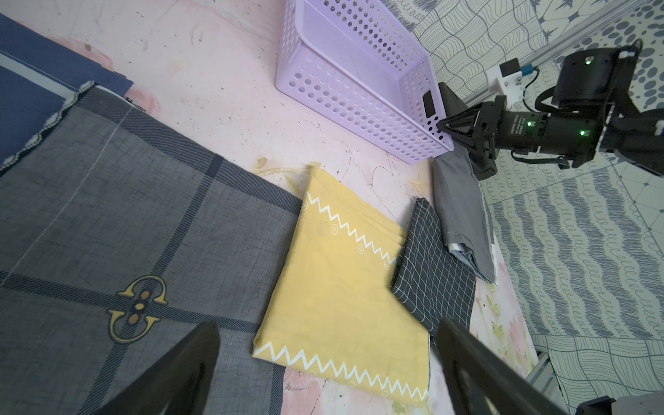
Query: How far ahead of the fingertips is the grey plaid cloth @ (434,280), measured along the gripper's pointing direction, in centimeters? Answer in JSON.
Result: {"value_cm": 22.9}
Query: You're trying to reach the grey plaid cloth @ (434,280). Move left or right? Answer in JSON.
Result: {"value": "right"}
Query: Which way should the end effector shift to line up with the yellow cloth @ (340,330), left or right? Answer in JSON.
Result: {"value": "right"}
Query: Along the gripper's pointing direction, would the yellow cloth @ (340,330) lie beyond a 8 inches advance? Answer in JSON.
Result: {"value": false}
